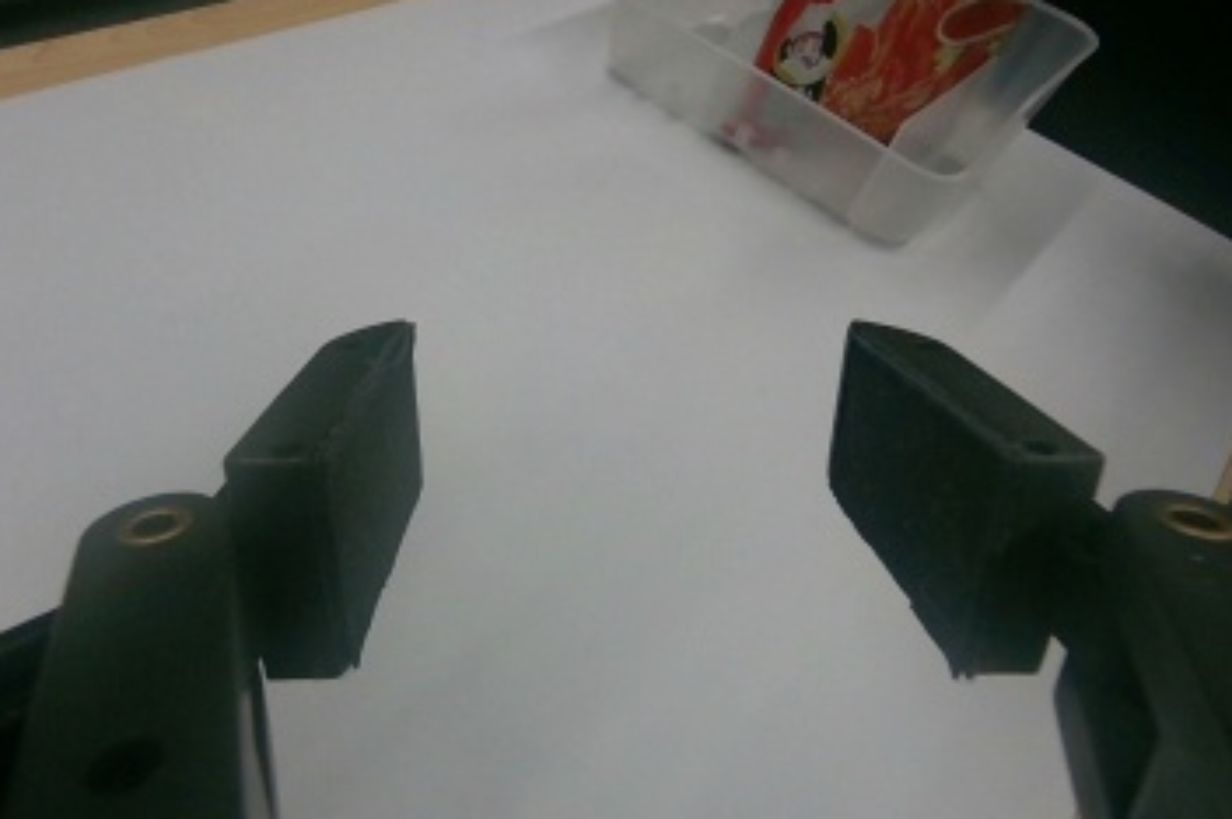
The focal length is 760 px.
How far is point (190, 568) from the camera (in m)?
0.067
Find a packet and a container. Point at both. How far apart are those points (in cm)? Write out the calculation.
Packet: at (876, 40), depth: about 39.8 cm
Container: at (894, 187), depth: about 38.1 cm
Difference in the image plane: about 8.2 cm
Depth difference = 39.8 - 38.1 = 1.7 cm
Total distance = sqrt(difference in the image plane^2 + depth difference^2) = sqrt(8.2^2 + 1.7^2) = 8.4 cm
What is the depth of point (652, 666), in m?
0.243
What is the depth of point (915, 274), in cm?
39.8
